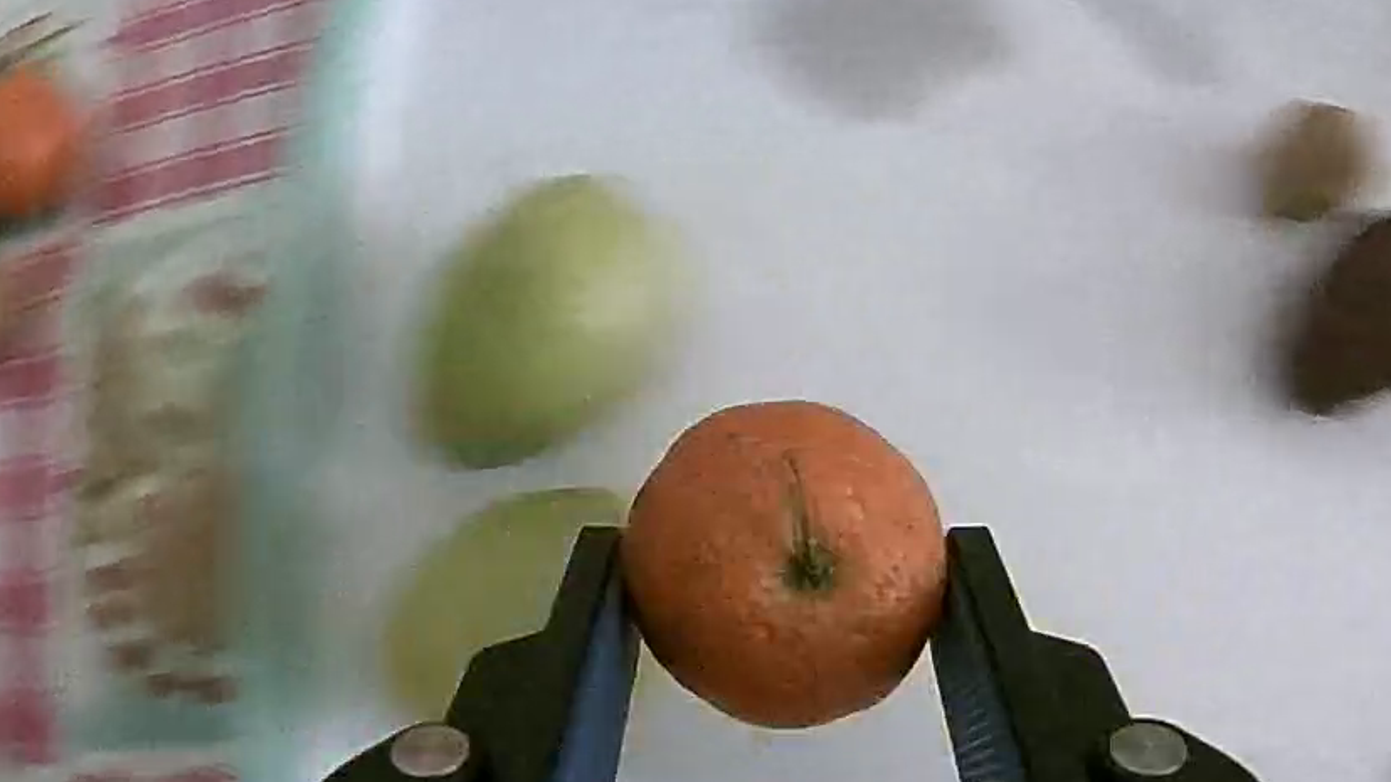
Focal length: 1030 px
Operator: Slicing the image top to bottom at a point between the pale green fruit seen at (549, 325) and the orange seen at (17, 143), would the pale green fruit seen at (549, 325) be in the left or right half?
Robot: right
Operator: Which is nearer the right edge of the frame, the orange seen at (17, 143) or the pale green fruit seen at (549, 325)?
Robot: the pale green fruit
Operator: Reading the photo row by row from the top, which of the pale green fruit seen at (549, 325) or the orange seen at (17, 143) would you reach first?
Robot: the orange
